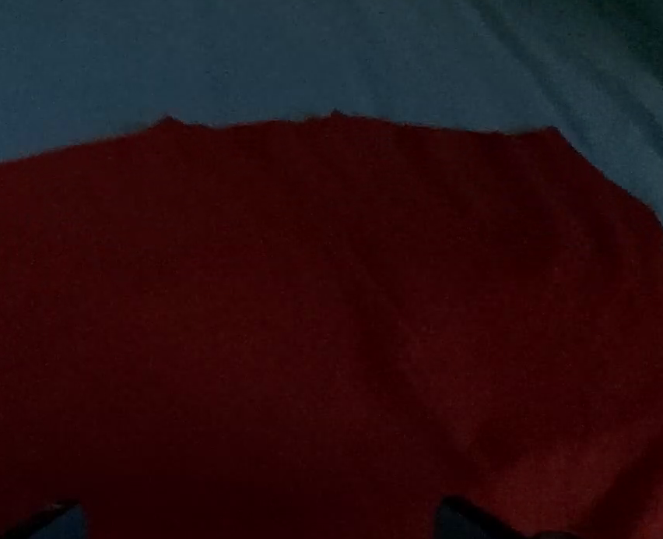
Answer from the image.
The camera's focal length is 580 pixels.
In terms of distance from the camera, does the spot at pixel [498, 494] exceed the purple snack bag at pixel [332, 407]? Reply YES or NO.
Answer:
I can't spot any purple snack bag.
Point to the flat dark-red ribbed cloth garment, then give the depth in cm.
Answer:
[252, 332], 25.0 centimeters
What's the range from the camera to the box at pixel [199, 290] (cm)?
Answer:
I can't find the box in this picture.
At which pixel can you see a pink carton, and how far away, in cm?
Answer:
I don't see a pink carton.
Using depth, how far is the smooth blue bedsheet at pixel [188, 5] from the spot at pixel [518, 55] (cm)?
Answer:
~27.6 centimeters
